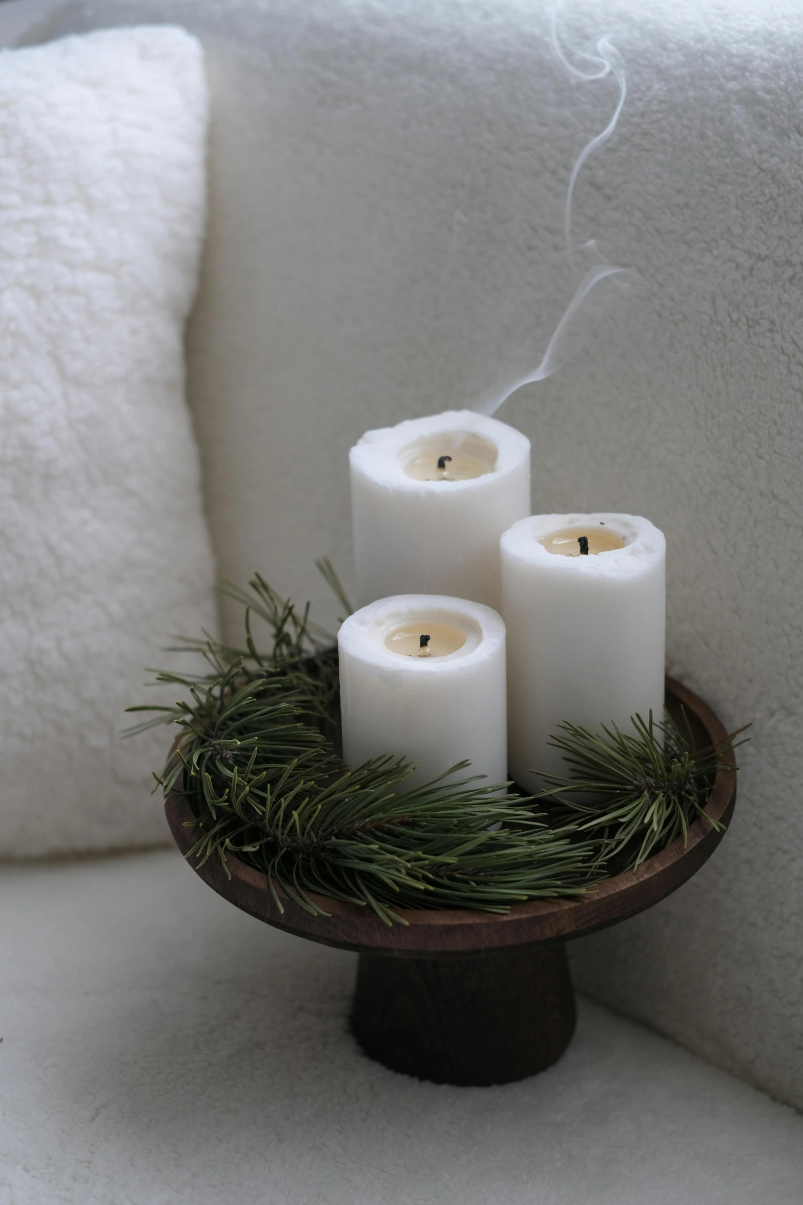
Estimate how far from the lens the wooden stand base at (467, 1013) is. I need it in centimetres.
Approx. 72.9 centimetres
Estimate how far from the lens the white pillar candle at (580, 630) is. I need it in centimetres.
Approx. 66.3 centimetres
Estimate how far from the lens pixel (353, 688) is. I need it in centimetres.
Approx. 65.4 centimetres
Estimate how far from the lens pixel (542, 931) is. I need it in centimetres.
Approx. 60.9 centimetres
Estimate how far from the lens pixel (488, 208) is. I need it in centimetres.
Approx. 79.4 centimetres
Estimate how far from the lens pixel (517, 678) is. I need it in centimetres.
Approx. 68.8 centimetres
